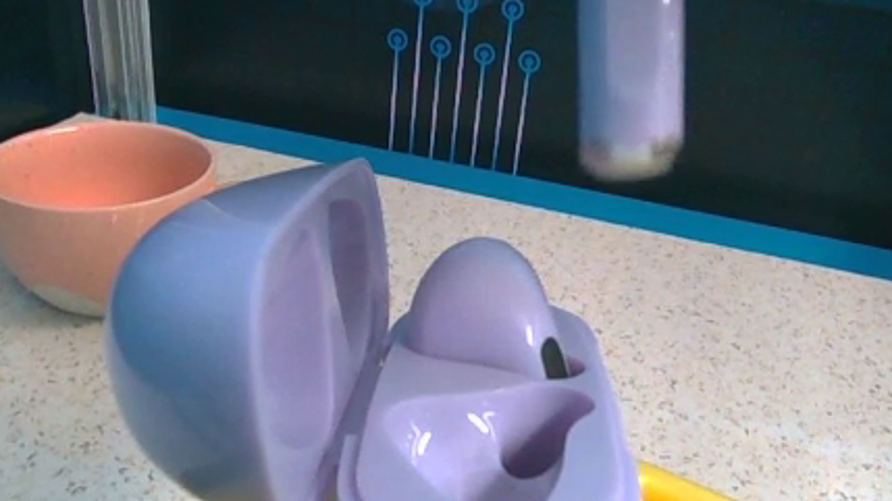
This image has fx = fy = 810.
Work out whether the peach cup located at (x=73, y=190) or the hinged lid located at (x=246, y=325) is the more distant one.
The peach cup.
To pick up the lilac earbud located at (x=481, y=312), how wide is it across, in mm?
13 mm.
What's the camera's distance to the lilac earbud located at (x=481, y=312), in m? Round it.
0.07 m.
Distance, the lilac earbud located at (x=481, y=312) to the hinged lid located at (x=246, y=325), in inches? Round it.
1 in.
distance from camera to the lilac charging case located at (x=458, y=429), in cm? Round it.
6 cm.
